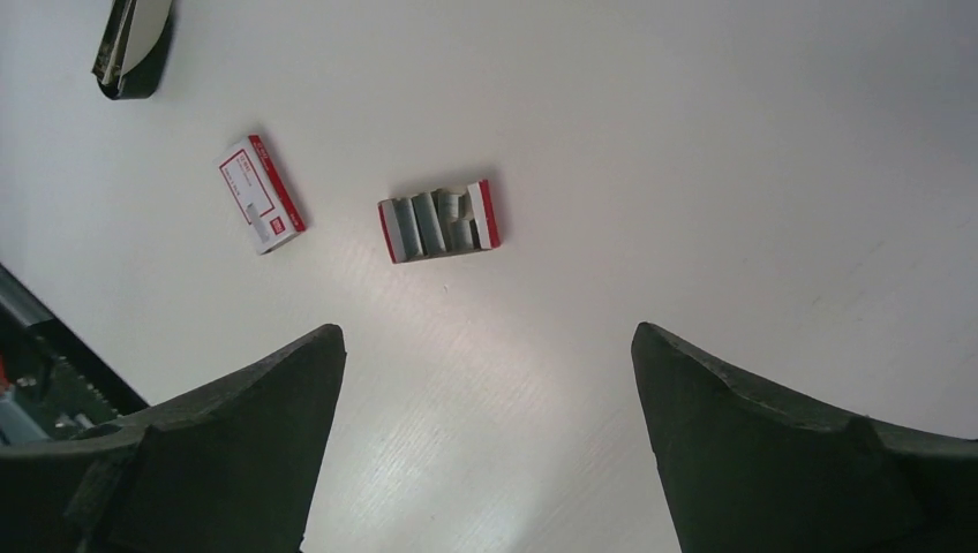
To be level with the box at (246, 166), the gripper must still advance 17.6 cm.
The sideways correction needed to align the end effector with the box at (246, 166) is 15.7 cm left.
